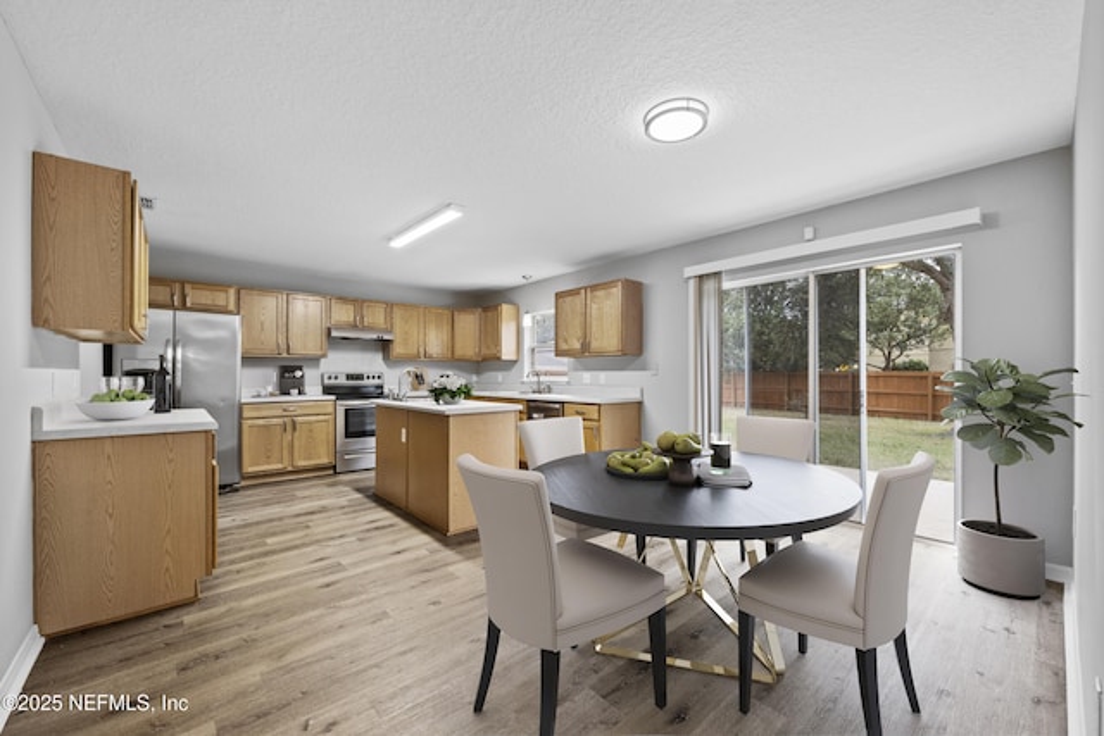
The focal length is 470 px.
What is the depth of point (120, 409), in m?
2.27
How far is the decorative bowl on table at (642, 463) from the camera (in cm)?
197.8
